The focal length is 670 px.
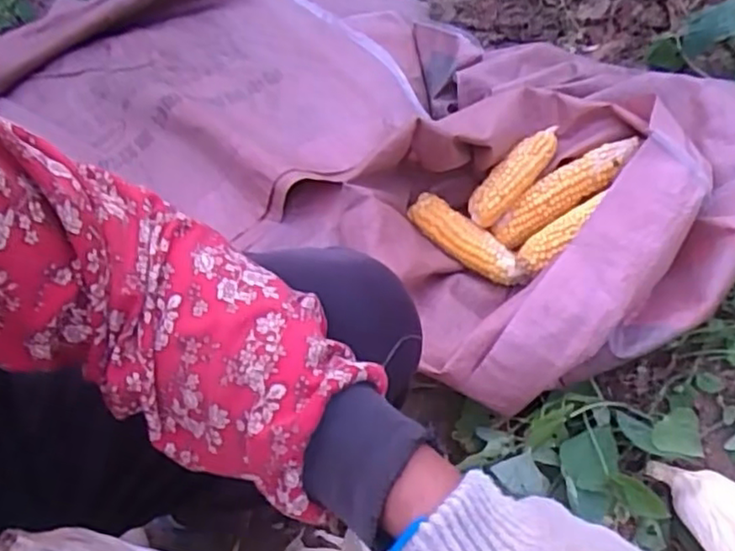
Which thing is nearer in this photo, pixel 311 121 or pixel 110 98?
pixel 311 121

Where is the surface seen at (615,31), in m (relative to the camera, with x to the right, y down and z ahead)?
(0.421, -0.415, 1.132)

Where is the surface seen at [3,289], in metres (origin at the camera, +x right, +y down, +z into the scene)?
(-0.154, 0.006, 0.286)

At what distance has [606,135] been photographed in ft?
2.586

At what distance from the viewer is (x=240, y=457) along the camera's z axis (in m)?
0.330

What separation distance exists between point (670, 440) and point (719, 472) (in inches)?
3.55

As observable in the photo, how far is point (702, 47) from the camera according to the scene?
99.4 cm

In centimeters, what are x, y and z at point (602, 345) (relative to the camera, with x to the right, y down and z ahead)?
(22.2, 6.6, 63.1)

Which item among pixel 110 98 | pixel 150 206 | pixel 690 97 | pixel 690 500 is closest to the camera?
pixel 150 206

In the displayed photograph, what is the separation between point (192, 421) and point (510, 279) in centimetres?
47.2

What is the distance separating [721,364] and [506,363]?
255 mm

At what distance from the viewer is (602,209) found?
0.666 m

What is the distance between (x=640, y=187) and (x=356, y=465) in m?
0.495

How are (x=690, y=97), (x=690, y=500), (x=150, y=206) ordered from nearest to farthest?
(x=150, y=206) → (x=690, y=500) → (x=690, y=97)

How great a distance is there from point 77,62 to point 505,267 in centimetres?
71.0

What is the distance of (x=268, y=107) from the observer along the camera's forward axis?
0.875 meters

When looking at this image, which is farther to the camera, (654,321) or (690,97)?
(690,97)

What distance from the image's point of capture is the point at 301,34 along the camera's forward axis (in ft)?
3.362

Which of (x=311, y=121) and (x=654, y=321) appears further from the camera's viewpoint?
(x=311, y=121)

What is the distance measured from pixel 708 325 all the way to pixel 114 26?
0.992 m

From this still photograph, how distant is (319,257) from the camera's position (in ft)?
1.365

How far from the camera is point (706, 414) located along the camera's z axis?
2.265 feet

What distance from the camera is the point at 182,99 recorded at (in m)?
0.881
